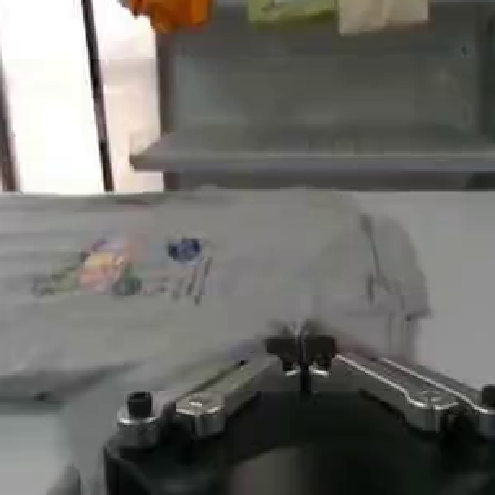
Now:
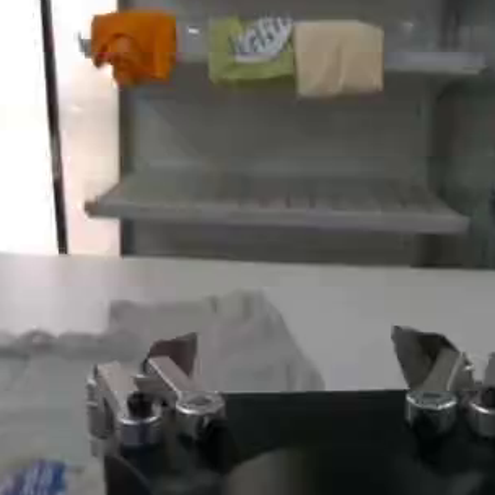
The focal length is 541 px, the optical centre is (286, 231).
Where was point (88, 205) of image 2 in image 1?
[132, 160]
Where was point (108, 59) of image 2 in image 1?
[145, 9]
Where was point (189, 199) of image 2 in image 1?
[232, 149]
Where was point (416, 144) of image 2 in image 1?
[463, 85]
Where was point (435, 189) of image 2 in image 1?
[486, 131]
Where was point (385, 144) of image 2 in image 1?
[431, 87]
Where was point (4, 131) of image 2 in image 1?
[46, 97]
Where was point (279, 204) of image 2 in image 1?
[323, 150]
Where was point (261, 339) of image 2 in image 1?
[318, 254]
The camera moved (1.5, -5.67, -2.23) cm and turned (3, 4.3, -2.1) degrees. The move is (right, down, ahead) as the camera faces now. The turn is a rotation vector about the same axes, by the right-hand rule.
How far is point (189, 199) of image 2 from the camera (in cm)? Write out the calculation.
Same point in image 1: (232, 149)
Lens distortion: small
Corrected for the turn = (232, 149) rotated by (-3, -4.3, 2.1) degrees = (194, 174)
Shift in y = 174 - 199 = -25 px
Pixels from centre = 174 - 231 = -57 px
Depth = (focal length · move down - pixels from centre · move ahead) / shift = (541 · (-5.67) - (-57) · (-2.23)) / (-25) = (-3067.47 - 127.11) / (-25) = -3194.58 / (-25) = 127.8 cm
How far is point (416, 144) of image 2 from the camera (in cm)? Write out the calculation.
Same point in image 1: (463, 85)
Lens distortion: small
Corrected for the turn = (463, 85) rotated by (-3, -4.3, 2.1) degrees = (422, 123)
Shift in y = 123 - 144 = -21 px
Pixels from centre = 123 - 231 = -108 px
Depth = (focal length · move down - pixels from centre · move ahead) / shift = (541 · (-5.67) - (-108) · (-2.23)) / (-21) = (-3067.47 - 240.84) / (-21) = -3308.31 / (-21) = 157.5 cm
